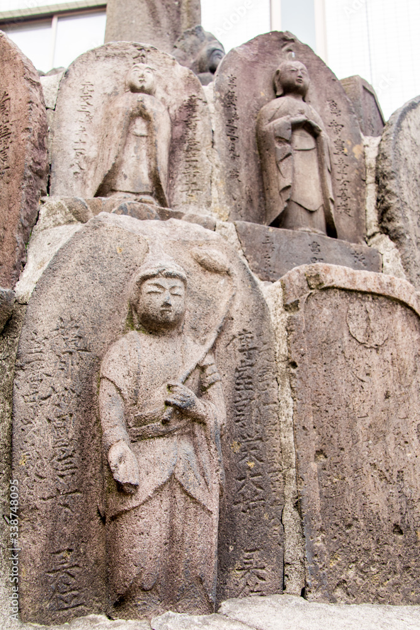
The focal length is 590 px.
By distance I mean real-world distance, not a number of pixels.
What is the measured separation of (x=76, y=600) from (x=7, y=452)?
2.68 feet

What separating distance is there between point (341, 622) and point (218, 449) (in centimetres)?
99

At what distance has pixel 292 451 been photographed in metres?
3.34

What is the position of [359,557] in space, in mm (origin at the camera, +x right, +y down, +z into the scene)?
(813, 1322, 3197)

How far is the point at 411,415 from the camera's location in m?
3.55

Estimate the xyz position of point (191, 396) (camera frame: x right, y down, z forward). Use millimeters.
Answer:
(-94, 420, 3025)

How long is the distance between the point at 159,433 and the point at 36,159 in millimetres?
2166

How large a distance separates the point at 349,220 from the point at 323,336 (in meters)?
1.69

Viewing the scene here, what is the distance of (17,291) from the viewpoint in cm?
347

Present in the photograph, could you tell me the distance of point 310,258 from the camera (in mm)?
4324

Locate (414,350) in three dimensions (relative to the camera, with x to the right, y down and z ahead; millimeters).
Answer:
(1287, 224, 3703)

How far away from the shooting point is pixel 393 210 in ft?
15.7

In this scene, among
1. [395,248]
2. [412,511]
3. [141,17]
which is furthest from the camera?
[141,17]

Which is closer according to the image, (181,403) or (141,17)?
(181,403)

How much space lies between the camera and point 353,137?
5277 millimetres

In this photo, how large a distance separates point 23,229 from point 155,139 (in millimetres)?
1317

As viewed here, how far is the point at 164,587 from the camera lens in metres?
2.74

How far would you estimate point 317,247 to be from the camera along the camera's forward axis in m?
4.40

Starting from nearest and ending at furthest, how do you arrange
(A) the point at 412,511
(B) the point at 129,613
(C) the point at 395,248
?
(B) the point at 129,613 → (A) the point at 412,511 → (C) the point at 395,248

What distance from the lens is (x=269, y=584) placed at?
311 cm

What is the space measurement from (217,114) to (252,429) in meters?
2.75

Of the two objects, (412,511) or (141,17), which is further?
(141,17)

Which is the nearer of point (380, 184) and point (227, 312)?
point (227, 312)
